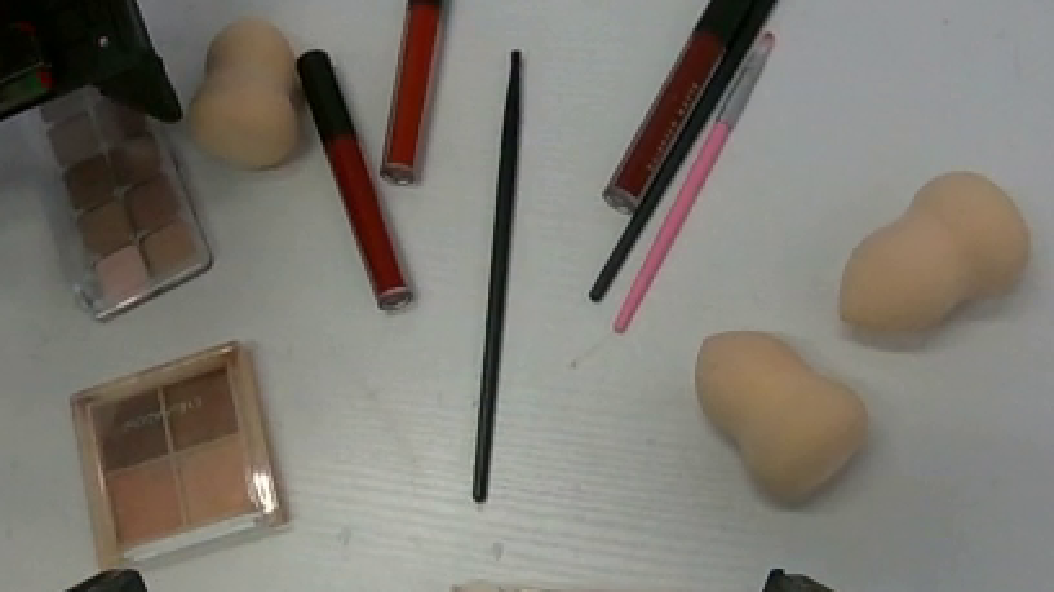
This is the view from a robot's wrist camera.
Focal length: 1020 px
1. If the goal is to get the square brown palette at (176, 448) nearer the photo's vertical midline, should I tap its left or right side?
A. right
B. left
B
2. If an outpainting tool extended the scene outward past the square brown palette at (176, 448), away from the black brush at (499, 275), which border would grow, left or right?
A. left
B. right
A
